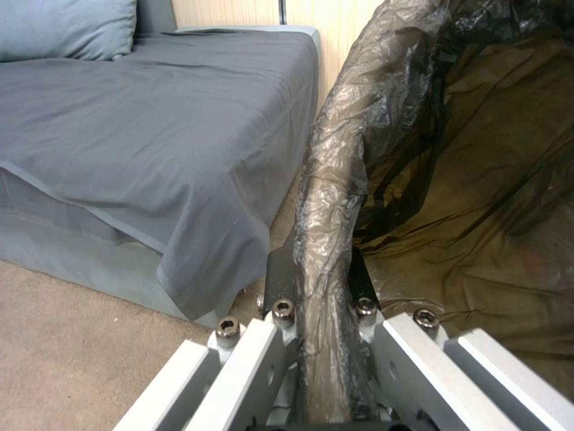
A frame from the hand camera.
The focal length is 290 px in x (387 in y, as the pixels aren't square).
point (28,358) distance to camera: 0.561 m.
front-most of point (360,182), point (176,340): Point (360,182).
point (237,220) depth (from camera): 0.436 m.
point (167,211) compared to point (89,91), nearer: Point (167,211).
